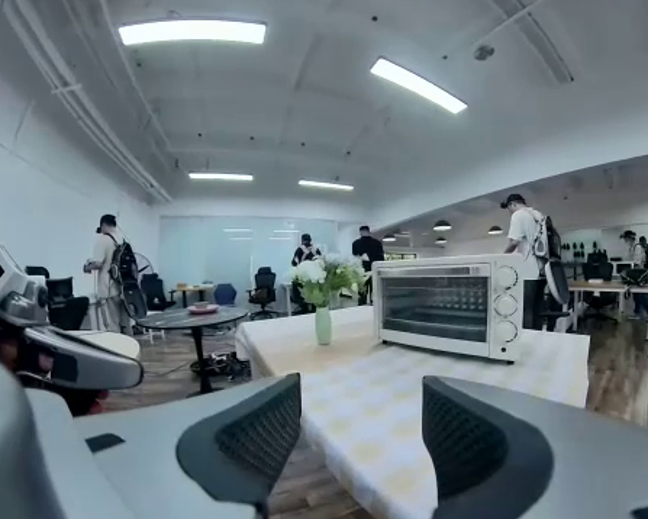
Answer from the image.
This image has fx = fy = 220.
How far away from the viewer does the surface at <248, 131> sit?
424cm.
The surface at <335, 315> or the surface at <308, 199>, farther from camera?
The surface at <308, 199>.
What is the depth value of the surface at <435, 97>?
205cm.
What's the camera's distance to the surface at <486, 389>?
6cm.
Depth check: which is nearer the camera, the surface at <447, 464> or the surface at <410, 163>?
The surface at <447, 464>.
